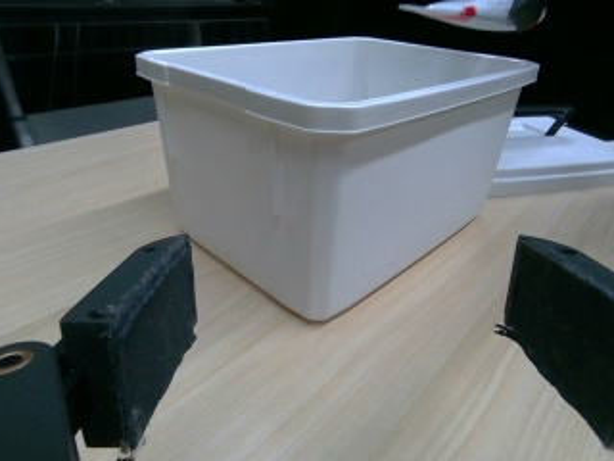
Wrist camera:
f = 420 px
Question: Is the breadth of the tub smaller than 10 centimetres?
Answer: No

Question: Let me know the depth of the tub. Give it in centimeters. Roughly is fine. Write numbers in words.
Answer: Twenty centimetres

